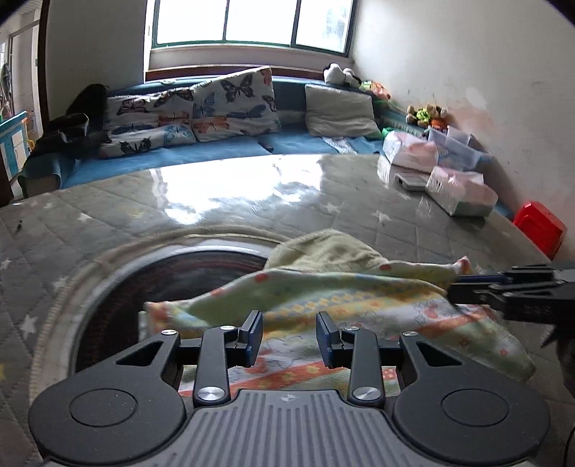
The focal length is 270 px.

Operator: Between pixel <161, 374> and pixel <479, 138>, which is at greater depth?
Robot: Pixel <479, 138>
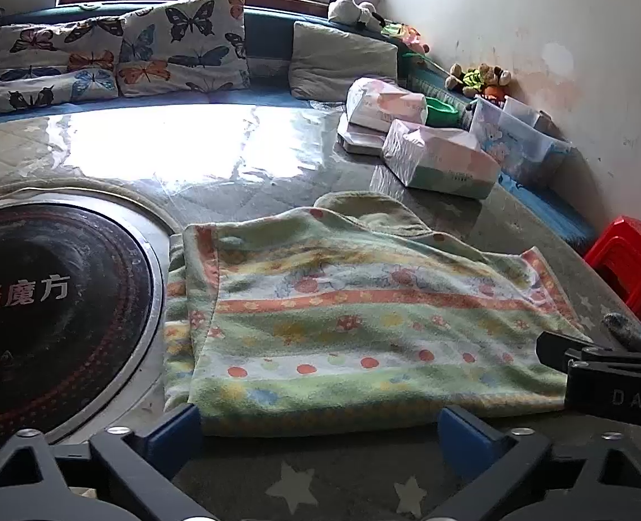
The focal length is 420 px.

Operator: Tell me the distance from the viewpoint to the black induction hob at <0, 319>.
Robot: Approx. 201 millimetres
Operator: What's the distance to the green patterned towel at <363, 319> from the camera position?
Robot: Approx. 238 millimetres
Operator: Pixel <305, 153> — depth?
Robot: Approx. 474 millimetres
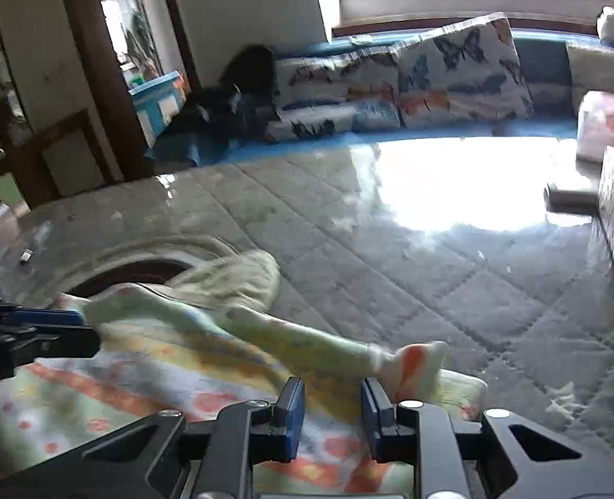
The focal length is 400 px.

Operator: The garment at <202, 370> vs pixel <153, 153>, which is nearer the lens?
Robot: The garment at <202, 370>
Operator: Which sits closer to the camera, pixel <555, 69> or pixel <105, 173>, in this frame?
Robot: Pixel <555, 69>
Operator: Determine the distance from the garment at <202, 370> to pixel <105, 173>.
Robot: Approx. 2900 millimetres
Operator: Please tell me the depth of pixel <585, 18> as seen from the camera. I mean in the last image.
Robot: Approx. 1689 millimetres
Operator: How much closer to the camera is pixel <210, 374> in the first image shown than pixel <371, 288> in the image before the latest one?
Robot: 191 millimetres
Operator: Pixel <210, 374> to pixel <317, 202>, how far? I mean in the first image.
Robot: Approx. 314 millimetres
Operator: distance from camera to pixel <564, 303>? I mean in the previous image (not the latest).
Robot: Approx. 308 millimetres
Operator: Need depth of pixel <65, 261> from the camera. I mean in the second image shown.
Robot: Approx. 253 millimetres
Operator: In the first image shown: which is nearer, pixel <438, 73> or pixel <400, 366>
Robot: Pixel <400, 366>
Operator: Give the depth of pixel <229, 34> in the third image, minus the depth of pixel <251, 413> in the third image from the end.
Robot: 1852 millimetres
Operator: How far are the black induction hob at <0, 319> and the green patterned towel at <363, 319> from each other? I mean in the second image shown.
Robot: Approx. 228 millimetres
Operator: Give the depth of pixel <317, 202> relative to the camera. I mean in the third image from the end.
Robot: Approx. 359 millimetres
